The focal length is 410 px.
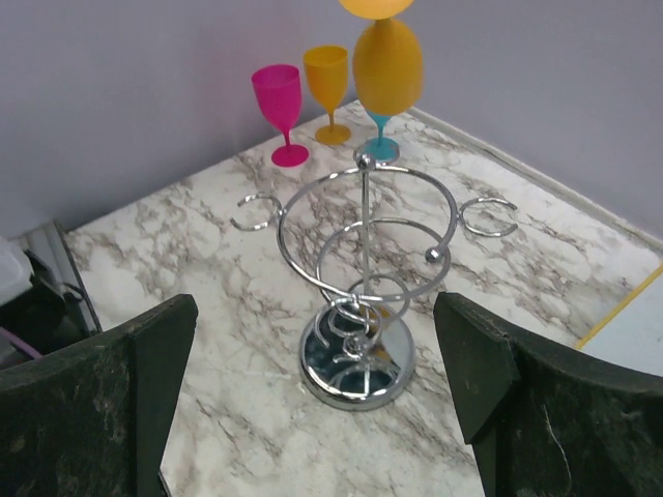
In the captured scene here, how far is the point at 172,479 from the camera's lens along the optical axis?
43.8 cm

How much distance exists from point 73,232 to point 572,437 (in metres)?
0.813

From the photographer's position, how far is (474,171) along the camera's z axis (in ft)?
2.435

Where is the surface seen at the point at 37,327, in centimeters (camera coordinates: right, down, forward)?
(-33.9, 8.8, 46.2)

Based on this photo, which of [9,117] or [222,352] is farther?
[9,117]

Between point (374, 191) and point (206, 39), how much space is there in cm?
39.4

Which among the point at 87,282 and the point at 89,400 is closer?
the point at 89,400

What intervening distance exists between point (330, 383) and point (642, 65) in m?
0.577

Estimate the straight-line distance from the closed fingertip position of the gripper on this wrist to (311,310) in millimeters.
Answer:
426

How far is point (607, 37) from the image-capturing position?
0.549 metres

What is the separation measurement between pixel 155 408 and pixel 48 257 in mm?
700

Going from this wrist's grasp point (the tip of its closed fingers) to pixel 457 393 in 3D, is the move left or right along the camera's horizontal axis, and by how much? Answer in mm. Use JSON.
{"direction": "right", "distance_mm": 45}

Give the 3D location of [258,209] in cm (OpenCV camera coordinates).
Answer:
(-13.1, -7.1, 71.2)

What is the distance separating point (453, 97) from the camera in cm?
82.1

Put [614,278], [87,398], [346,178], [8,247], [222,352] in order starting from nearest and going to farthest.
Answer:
[87,398], [8,247], [222,352], [614,278], [346,178]

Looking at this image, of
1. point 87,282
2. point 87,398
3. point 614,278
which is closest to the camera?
point 87,398

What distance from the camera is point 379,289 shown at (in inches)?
23.02

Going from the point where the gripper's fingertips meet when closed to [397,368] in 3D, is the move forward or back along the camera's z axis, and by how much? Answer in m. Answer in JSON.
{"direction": "forward", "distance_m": 0.336}

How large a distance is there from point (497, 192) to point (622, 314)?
1.000 feet

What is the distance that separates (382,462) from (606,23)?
62.8cm

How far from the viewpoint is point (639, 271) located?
575mm

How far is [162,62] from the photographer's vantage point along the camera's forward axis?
2.241 ft

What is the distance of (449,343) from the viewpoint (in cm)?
13.3

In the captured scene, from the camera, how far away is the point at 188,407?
1.606 feet

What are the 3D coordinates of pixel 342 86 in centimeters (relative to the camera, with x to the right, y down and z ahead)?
(1.6, -30.2, 74.8)

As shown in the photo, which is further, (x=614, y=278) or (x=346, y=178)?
(x=346, y=178)

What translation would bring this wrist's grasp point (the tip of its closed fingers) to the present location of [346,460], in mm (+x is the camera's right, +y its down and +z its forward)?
(21, 209, 290)
